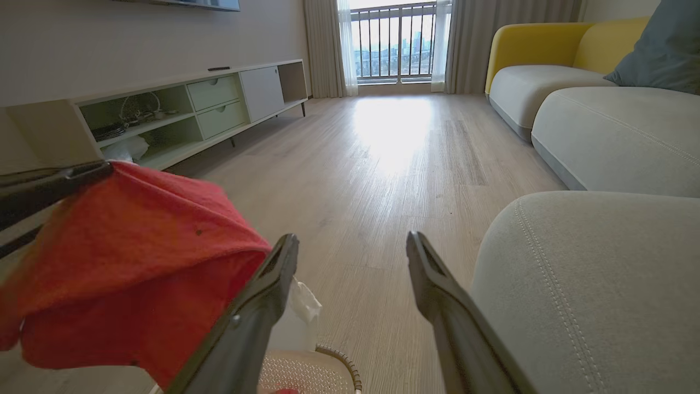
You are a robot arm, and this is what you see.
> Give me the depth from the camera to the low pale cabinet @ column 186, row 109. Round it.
1.4 m
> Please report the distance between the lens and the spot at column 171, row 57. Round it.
1.5 m
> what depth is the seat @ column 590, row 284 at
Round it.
0.3 m
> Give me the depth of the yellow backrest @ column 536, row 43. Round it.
2.1 m
